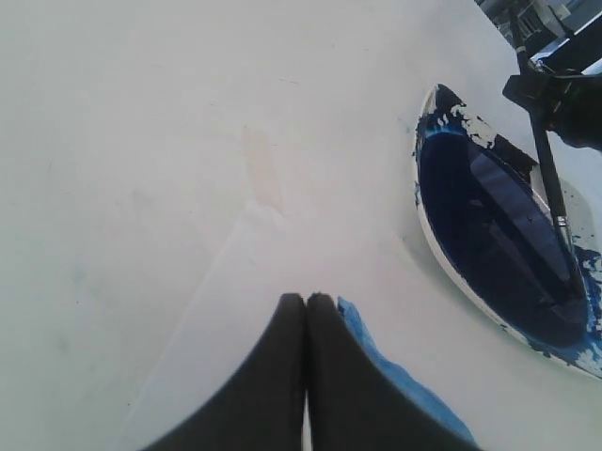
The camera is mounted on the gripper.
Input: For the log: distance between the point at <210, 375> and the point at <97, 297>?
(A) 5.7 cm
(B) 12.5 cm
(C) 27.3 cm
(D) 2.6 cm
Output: A
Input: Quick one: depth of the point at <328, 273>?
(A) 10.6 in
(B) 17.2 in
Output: A
